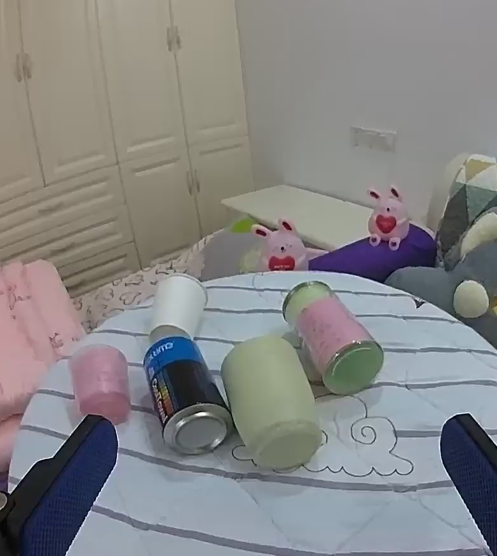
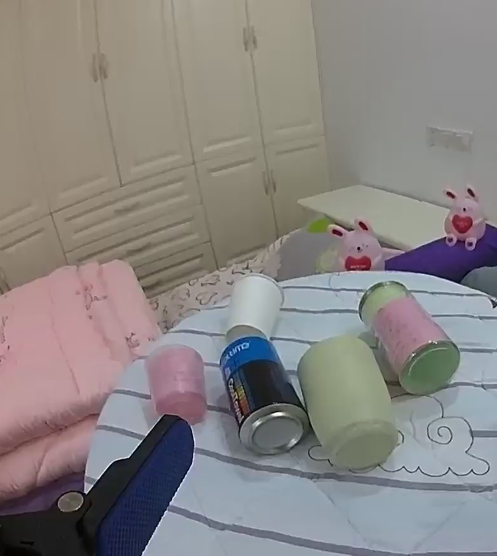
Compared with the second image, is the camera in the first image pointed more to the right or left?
Right.
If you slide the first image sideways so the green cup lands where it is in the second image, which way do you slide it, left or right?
Right.
